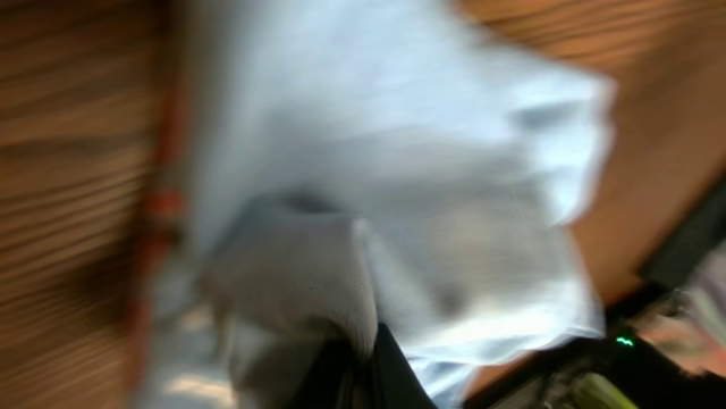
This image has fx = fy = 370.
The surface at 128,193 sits 12.2 cm from the camera.
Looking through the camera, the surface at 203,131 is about 12.1 cm away.
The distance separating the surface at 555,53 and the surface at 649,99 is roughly 11.0 cm.
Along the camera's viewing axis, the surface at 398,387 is 6.0 cm out.
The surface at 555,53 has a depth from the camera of 17.8 cm.
